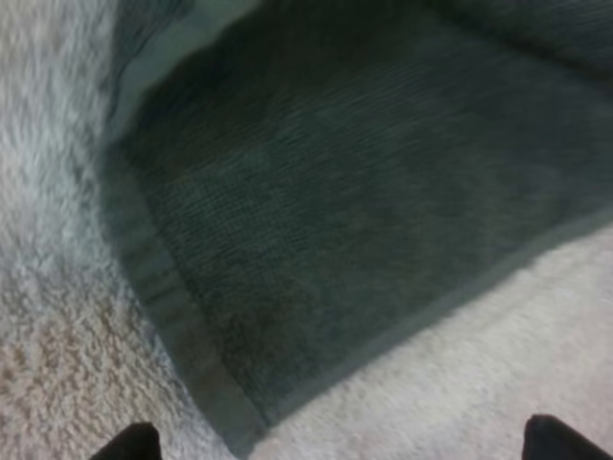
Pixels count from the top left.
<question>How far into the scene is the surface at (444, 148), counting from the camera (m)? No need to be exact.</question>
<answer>approximately 0.14 m</answer>
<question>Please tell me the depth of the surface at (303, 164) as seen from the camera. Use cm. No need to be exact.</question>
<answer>approximately 16 cm</answer>
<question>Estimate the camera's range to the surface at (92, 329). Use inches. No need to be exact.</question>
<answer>approximately 6 in</answer>
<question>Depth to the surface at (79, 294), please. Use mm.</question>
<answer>approximately 146 mm</answer>
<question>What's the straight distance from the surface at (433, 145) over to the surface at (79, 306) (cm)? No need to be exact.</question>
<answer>approximately 10 cm</answer>
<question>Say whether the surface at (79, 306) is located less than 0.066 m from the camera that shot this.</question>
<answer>no</answer>
